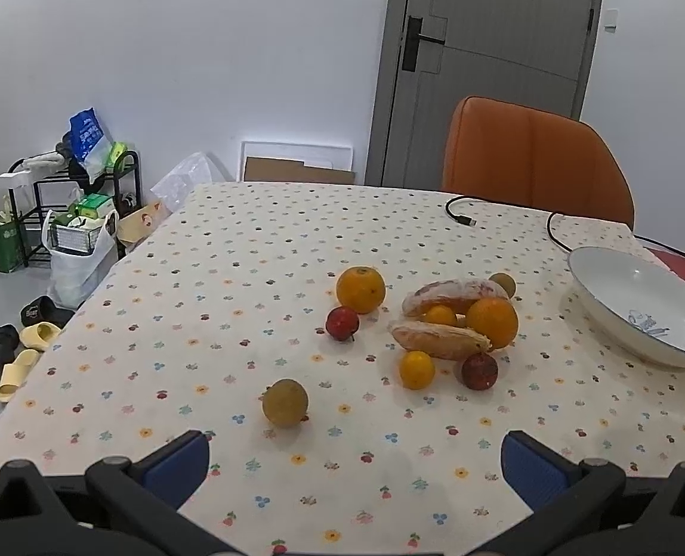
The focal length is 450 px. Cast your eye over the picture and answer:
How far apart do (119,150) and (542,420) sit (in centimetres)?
188.0

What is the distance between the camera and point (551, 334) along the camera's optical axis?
0.351 metres

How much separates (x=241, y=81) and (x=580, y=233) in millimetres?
1499

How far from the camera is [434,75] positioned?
1.629 meters

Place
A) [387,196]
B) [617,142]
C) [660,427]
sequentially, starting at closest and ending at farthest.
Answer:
[660,427] < [387,196] < [617,142]

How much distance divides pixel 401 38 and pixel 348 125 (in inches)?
16.79

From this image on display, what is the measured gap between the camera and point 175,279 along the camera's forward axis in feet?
1.233

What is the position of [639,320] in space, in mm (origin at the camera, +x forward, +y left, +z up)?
(385, -306, -36)

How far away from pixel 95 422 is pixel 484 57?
182.6cm

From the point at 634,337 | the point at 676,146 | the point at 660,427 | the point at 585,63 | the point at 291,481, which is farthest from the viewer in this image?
the point at 585,63

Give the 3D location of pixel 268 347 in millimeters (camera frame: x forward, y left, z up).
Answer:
(306, 52, -48)

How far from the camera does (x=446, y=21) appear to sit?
4.988 ft

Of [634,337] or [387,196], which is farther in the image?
[387,196]

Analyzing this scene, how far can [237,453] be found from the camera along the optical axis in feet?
0.730

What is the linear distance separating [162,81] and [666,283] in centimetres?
186.0

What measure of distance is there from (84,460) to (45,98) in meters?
2.119

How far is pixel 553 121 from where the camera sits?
825mm

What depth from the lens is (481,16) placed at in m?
1.503

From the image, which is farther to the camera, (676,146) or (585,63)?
(585,63)

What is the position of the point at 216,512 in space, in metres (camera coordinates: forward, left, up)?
(0.188, 0.062, -0.112)

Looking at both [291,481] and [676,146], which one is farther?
[676,146]

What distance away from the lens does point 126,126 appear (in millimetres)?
1715

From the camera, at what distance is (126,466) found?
0.090 meters
